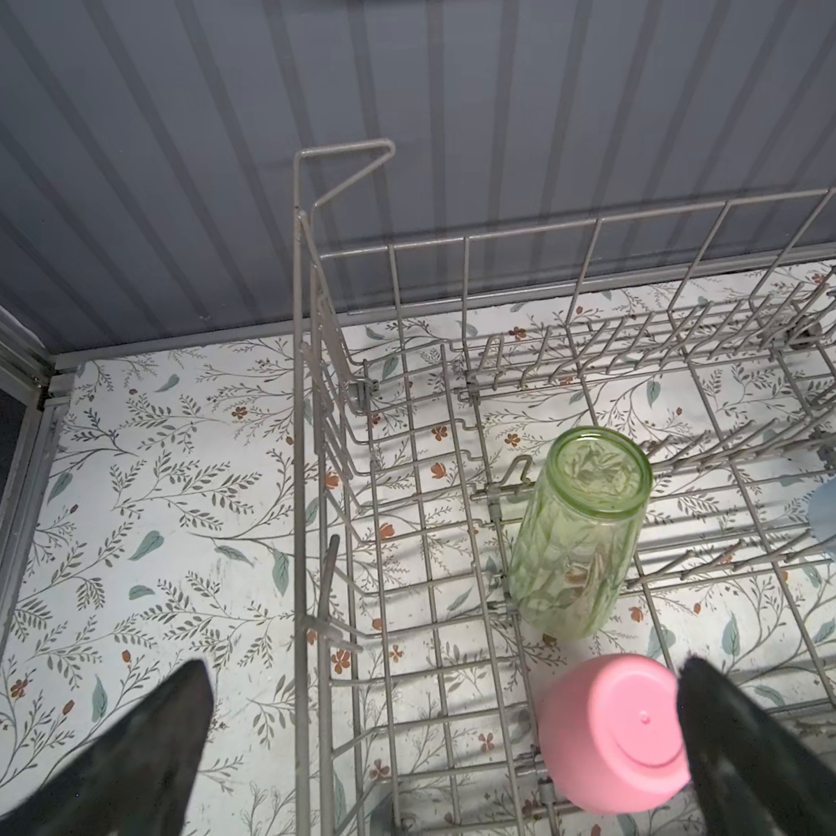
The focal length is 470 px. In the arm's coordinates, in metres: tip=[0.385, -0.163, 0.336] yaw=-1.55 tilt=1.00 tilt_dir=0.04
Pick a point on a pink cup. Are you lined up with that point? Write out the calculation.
Pink cup: pixel (612, 738)
Spot straight below the gripper: (452, 710)
Offset right in the image ≈ 0.082 m
Offset up in the image ≈ -0.015 m
Image right, in the arm's axes = (cos(yaw), sin(yaw)) = (cos(-1.55), sin(-1.55)) = (0.021, -1.000)
Image up, in the arm's axes = (-sin(yaw), cos(yaw)) = (1.000, 0.021)
Move = offset right × image right + offset up × image up = 0.082 × (0.021, -1.000) + (-0.015) × (1.000, 0.021) = (-0.013, -0.082) m
Goal = tip + move = (0.385, -0.163) + (-0.013, -0.082) = (0.372, -0.245) m
Length of the move = √((-0.013)² + (-0.082)²) = 0.083 m
Lined up (within 0.02 m)? 0.083 ≥ 0.02, so no
